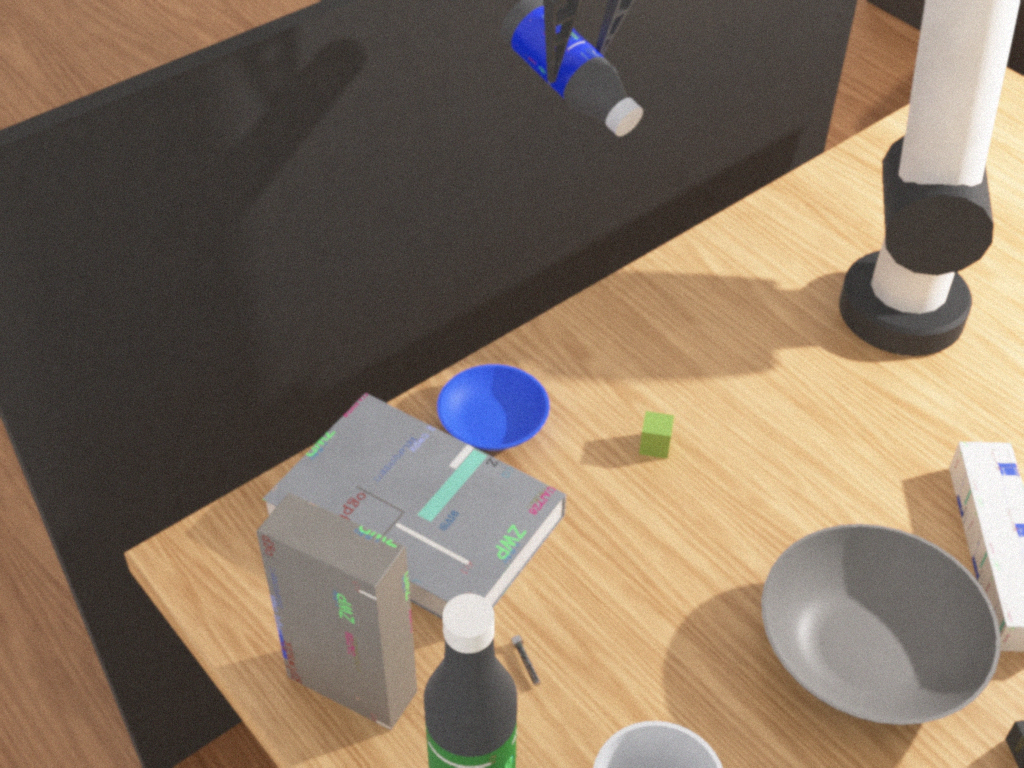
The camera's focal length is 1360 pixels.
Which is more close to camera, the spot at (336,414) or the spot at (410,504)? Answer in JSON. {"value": "spot at (410,504)"}
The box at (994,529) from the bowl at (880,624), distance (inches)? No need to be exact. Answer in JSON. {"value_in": 5}
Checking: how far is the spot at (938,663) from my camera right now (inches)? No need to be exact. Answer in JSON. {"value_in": 41}
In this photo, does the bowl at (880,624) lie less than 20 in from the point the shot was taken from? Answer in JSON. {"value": false}
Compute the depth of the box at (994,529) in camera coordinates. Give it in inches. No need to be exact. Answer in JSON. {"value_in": 43}
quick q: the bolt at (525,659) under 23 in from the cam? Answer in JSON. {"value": false}
